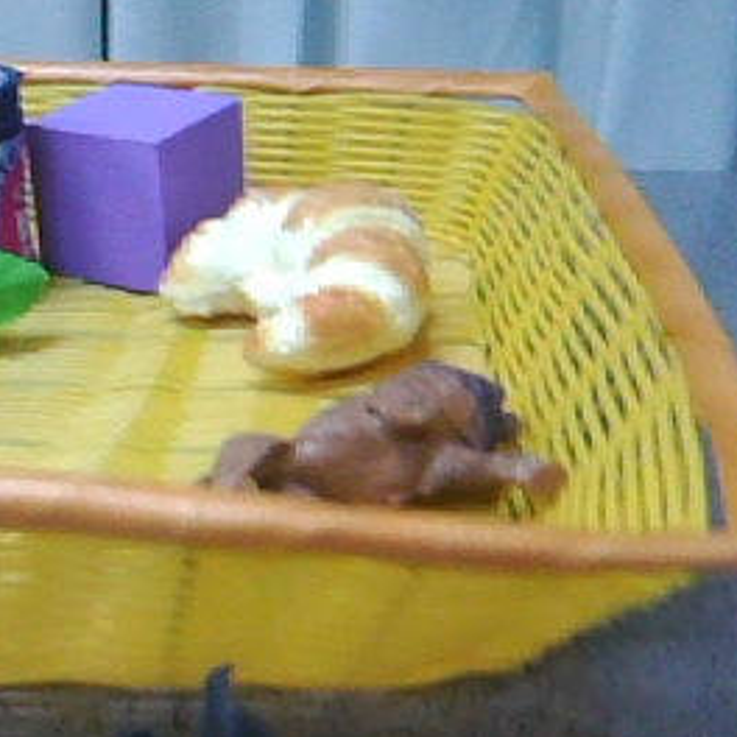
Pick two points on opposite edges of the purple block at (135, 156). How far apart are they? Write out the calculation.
Physical span ≈ 8.3 cm
Edges: (135, 85), (135, 288)
Apparent span = 288 − 85 = 203 px
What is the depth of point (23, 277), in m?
0.468
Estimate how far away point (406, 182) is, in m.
0.577
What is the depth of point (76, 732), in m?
0.296
